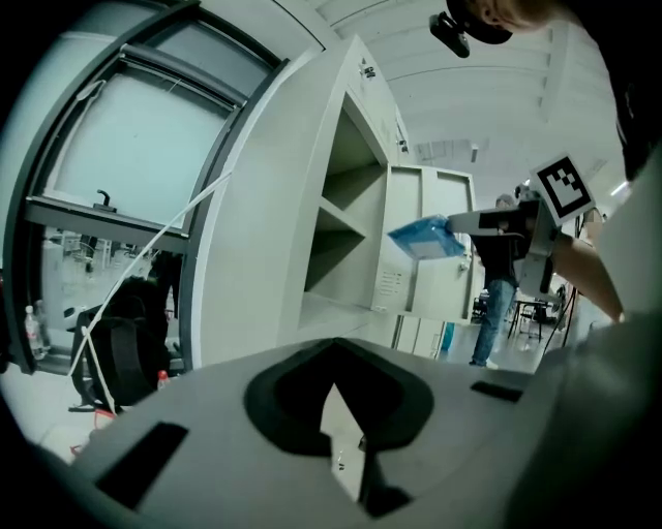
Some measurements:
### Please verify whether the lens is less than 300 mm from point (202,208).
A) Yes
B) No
B

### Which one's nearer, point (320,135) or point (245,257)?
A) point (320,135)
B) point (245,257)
A

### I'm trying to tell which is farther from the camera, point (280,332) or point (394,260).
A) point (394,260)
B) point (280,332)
A

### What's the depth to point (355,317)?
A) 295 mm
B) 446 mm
A

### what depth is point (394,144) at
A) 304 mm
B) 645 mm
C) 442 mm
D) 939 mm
C

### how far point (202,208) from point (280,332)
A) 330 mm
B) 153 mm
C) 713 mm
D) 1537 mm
C

